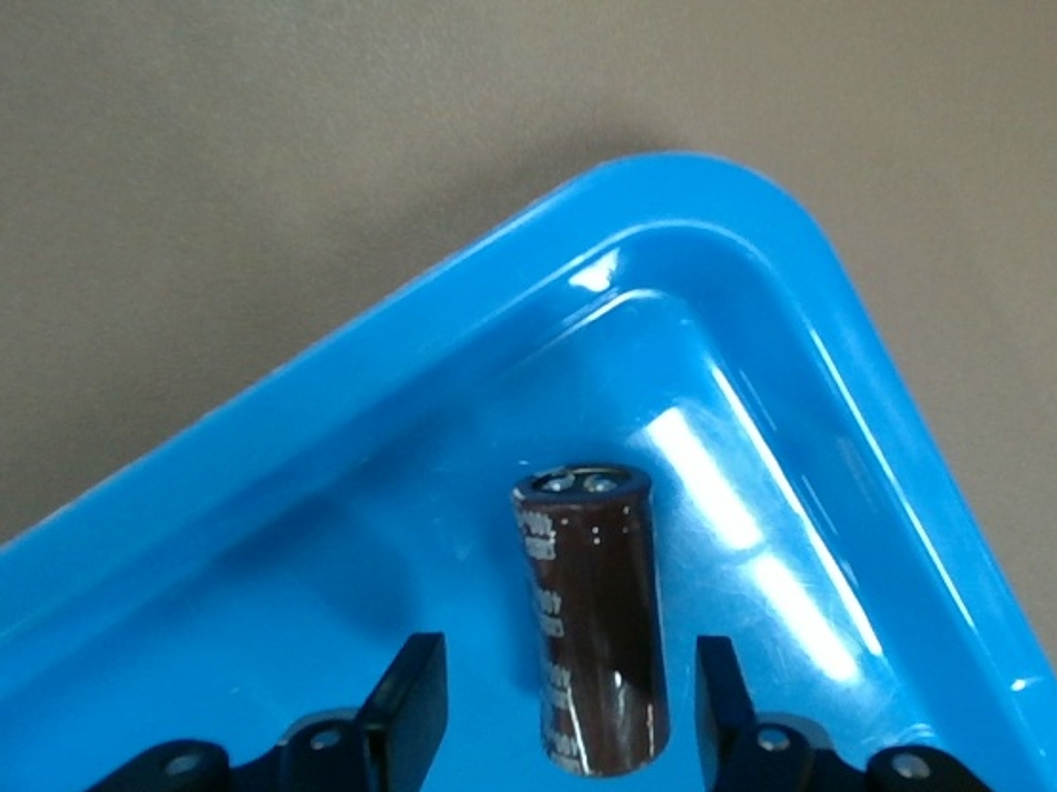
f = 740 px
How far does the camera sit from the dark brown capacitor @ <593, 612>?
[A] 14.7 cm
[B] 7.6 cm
A
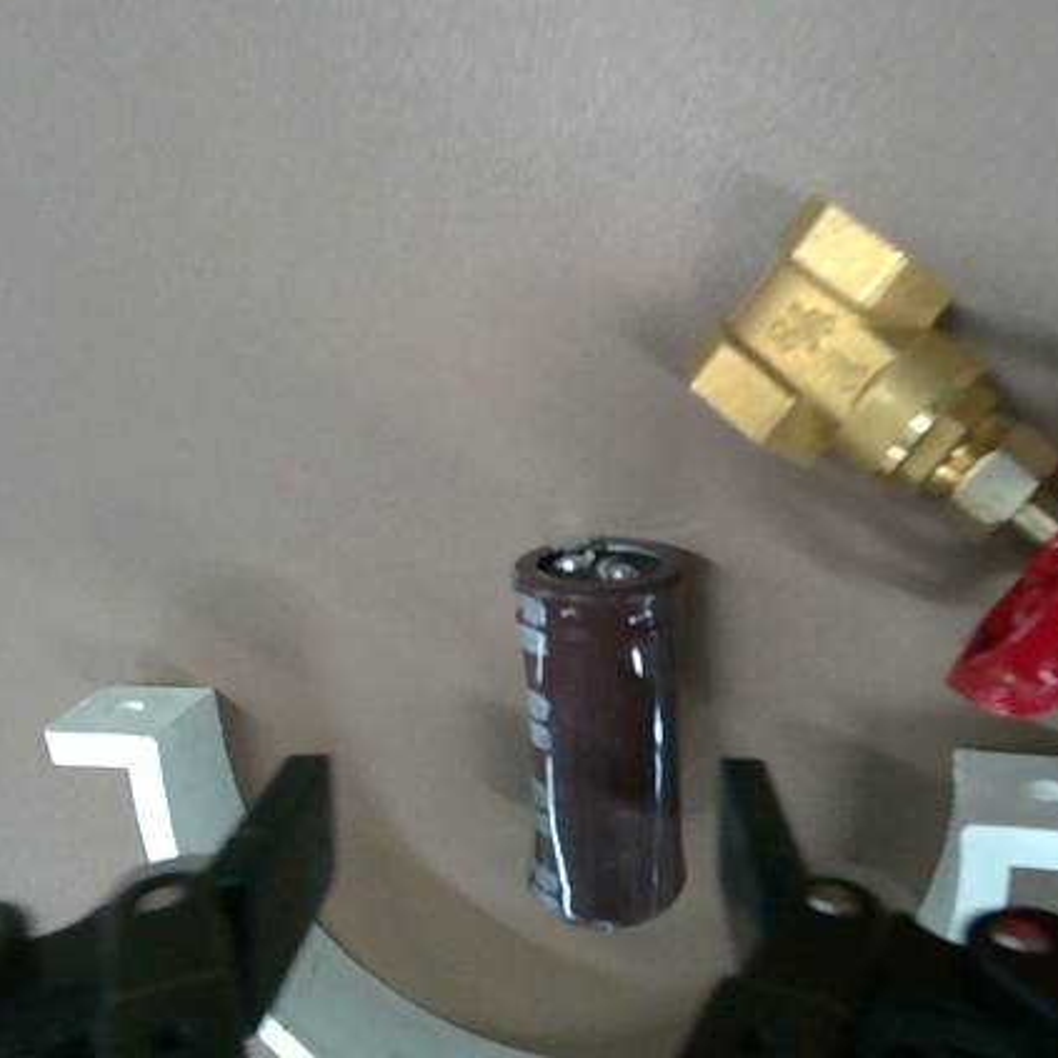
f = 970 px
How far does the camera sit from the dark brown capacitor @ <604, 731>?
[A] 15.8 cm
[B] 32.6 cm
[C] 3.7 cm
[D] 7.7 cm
A
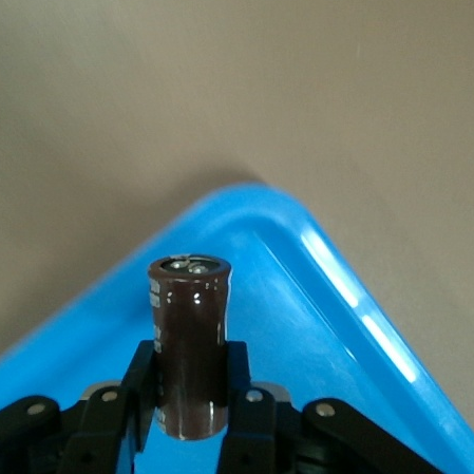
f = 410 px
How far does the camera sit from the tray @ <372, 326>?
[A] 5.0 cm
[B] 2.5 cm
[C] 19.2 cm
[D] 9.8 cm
C
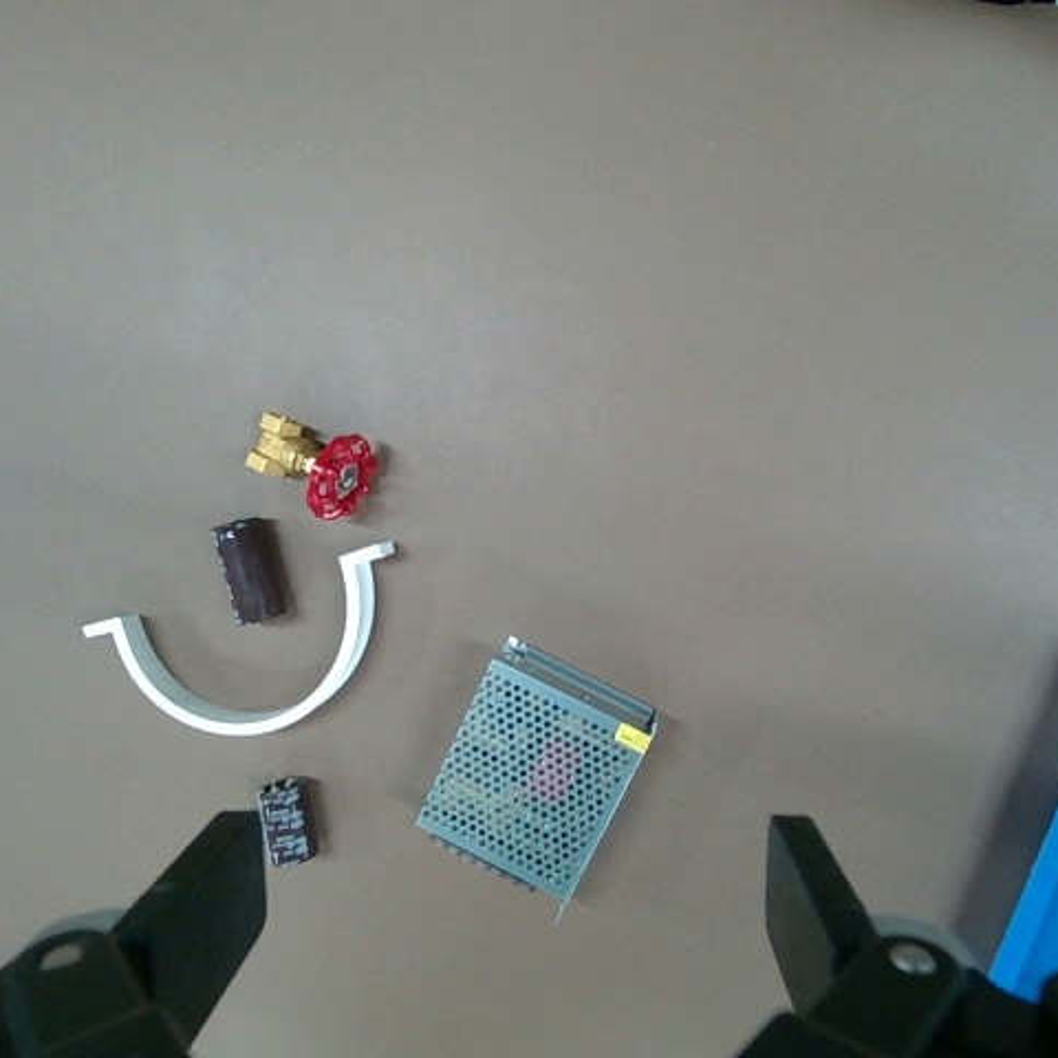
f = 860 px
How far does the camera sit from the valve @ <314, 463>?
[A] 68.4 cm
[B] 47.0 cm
B
